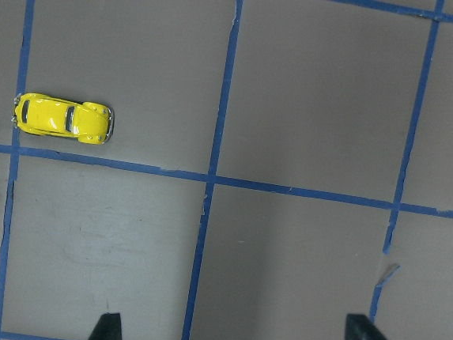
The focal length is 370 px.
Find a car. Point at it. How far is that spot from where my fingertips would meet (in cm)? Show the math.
Where the fingertips would meet: pixel (230, 322), depth ≈ 16.0 cm
Car: pixel (40, 115), depth ≈ 41.1 cm
Ahead = object depth - fingertip depth = 41.1 - 16.0 = 25.1 cm
Right of the fingertips ≈ -19.4 cm
Down from the fingertips ≈ -14.3 cm
Total distance = √(ahead² + right² + down²) = √(25.1² + (-19.4)² + (-14.3)²) = 34.8 cm
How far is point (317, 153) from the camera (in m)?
0.46
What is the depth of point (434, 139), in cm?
46.4
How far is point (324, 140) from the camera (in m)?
0.46
